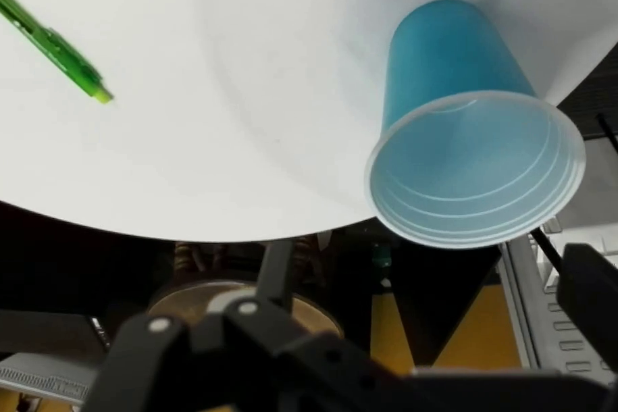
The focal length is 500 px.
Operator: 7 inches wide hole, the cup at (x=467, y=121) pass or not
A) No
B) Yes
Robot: B)
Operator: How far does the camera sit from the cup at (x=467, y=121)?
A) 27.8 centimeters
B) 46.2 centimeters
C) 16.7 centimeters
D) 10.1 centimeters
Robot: A)
